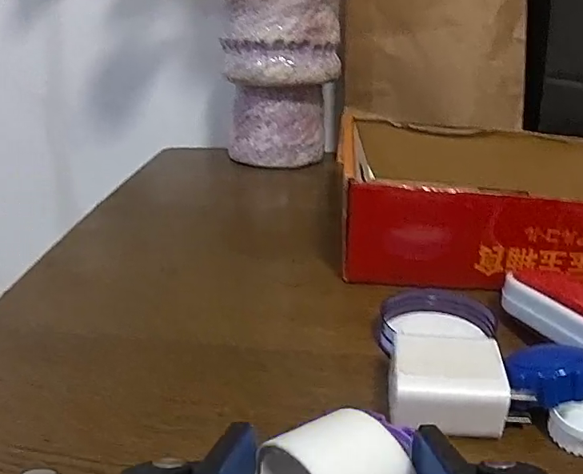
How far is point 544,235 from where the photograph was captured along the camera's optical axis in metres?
0.36

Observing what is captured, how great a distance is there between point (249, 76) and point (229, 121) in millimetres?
157

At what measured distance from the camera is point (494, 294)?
379 millimetres

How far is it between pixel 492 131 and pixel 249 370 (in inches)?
14.95

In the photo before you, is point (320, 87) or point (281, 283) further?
point (320, 87)

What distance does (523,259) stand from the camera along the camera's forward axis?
37.2 cm

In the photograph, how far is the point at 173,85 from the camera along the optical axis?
2.425 feet

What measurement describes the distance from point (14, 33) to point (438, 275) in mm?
669

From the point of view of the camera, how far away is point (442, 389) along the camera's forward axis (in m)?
0.24

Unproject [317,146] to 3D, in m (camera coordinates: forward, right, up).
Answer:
(0.659, 0.029, 0.100)

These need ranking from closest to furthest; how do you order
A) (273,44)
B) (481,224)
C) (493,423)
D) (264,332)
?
1. (493,423)
2. (264,332)
3. (481,224)
4. (273,44)

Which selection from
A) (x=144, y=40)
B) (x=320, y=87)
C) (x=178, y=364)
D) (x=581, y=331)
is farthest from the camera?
(x=144, y=40)

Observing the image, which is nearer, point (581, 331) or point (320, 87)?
point (581, 331)

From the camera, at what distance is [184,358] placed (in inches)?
12.19

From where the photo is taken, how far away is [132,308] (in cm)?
35.8

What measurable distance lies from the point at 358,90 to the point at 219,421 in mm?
489

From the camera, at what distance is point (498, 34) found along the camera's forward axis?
60.4 cm

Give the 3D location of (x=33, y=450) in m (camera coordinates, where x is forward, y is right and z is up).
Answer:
(0.238, -0.118, -0.092)

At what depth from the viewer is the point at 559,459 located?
232 millimetres

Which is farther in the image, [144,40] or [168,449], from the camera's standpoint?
[144,40]

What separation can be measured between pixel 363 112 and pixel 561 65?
0.750ft

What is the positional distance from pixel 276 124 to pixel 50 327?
1.186 ft

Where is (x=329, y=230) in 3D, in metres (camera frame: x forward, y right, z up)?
(0.478, 0.031, 0.006)
